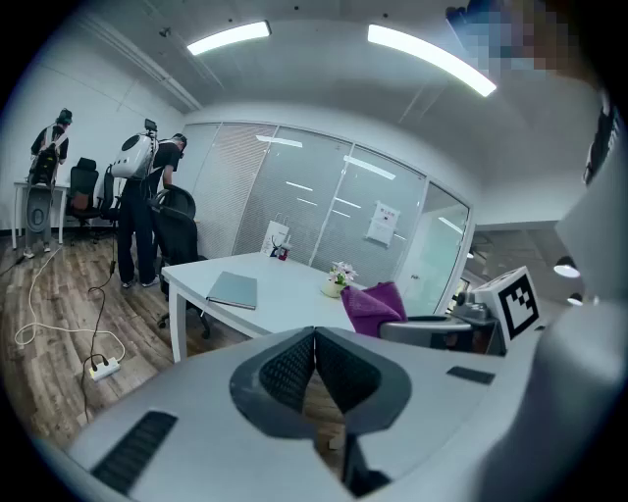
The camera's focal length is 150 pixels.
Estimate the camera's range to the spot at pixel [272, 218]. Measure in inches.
75.1 in.
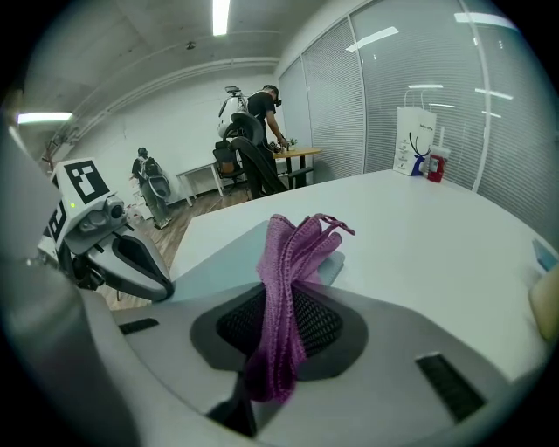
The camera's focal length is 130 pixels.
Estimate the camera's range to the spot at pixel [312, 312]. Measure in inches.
2.8 in.
